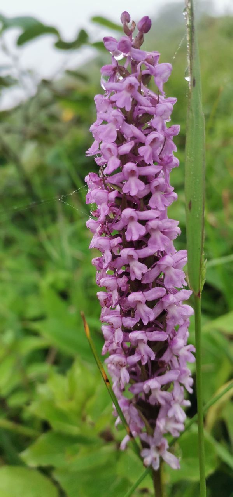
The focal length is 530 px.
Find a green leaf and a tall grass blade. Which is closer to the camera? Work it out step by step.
Green leaf: at (49, 450), depth ≈ 20.0 cm
Tall grass blade: at (109, 386), depth ≈ 15.0 cm
Comparison: 15.0 < 20.0
Closer: tall grass blade
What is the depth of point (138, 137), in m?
0.141
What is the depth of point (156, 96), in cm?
14.8
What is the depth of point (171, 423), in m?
0.159
